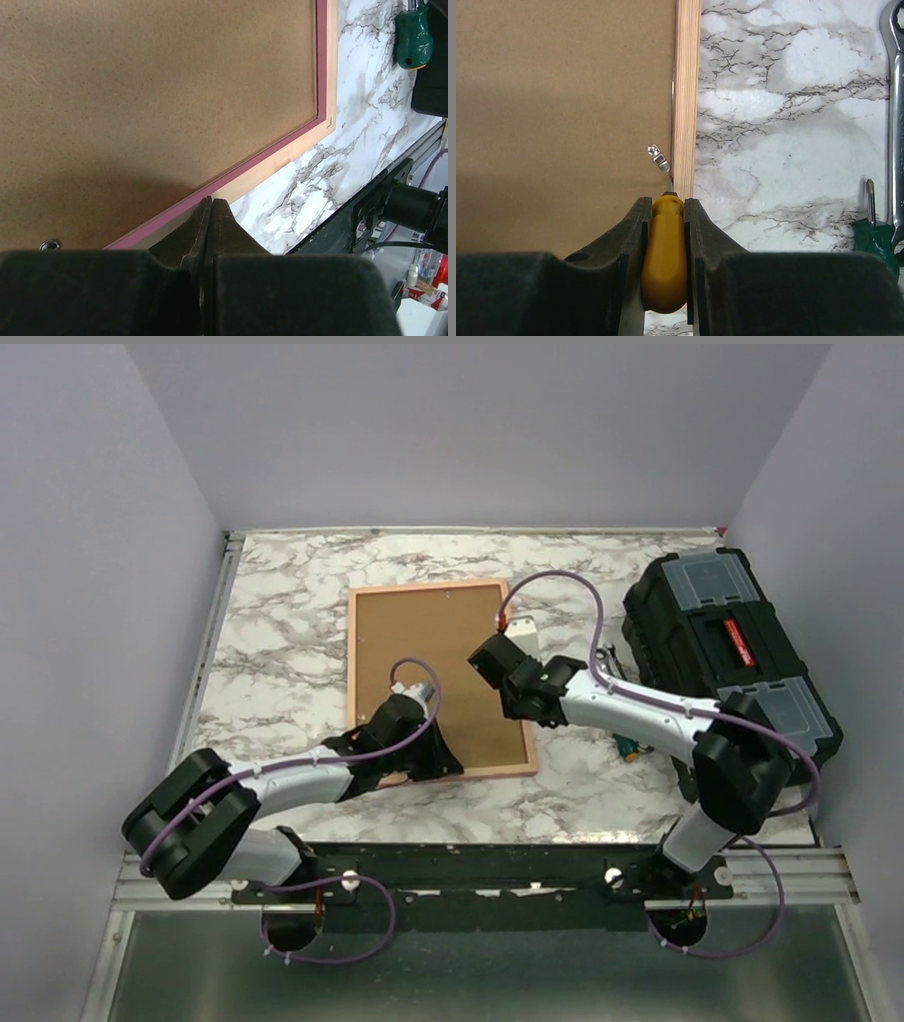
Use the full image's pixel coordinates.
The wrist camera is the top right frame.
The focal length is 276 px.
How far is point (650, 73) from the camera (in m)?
0.193
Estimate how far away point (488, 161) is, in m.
0.191
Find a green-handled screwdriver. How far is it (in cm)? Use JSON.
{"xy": [876, 241], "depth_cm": 23.1}
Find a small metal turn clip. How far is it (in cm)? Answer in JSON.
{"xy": [658, 158], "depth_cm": 20.6}
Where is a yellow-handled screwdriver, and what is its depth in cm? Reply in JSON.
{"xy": [666, 252], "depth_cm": 7.9}
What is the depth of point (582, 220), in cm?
20.8
